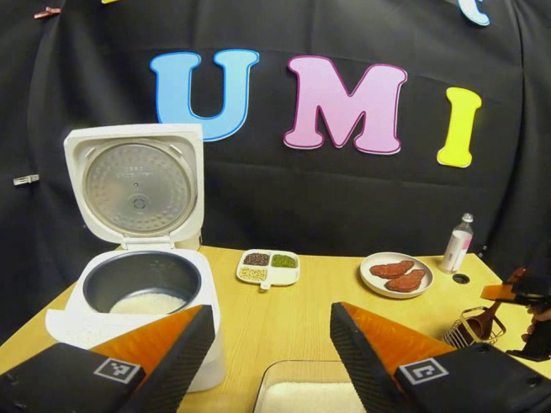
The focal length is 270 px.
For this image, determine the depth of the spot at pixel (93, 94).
~0.659m
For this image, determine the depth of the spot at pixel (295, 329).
~0.483m
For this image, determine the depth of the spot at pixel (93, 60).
~0.615m
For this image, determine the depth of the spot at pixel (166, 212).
~0.459m
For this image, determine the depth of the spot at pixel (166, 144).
~0.382m
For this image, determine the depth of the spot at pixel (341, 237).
~0.802m
